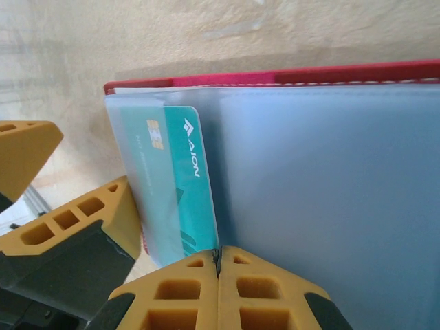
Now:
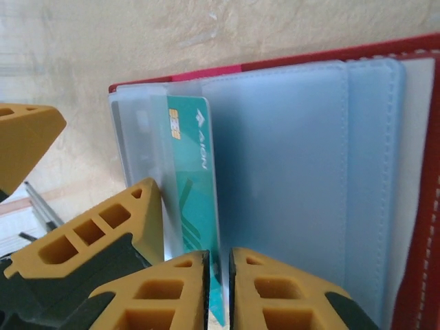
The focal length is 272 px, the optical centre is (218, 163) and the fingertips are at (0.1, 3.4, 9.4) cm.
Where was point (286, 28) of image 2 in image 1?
[377, 23]
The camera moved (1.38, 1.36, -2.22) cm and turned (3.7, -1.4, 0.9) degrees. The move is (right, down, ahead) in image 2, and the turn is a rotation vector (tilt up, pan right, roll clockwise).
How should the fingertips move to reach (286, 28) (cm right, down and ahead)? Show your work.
Same point in image 1: (377, 23)
Lens distortion: small
With the camera's turn undone = (377, 23) rotated by (-3.7, 1.4, -0.9) degrees = (379, 40)
Shift in x = 379 - 286 = 93 px
Pixels from centre = 379 - 218 = 161 px
Depth = (focal length * move right - pixels from centre * move ahead) / shift = (272 * 1.38 - 161 * (-2.22)) / 93 = (375.36 - (-357.42)) / 93 = 732.78 / 93 = 7.9 cm
Right of the camera = (x - centre x) * depth / focal length = (286 - 218) * 7.9 / 272 = 2.0 cm
Down from the camera = (y - centre y) * depth / focal length = (28 - 163) * 7.9 / 272 = -3.9 cm
From the fingertips = (right, down, depth) - fingertips = (2.0, -3.9, 7.9) - (0.1, 3.4, 9.4) = (1.9, -7.3, -1.5) cm
Between the fingers? no
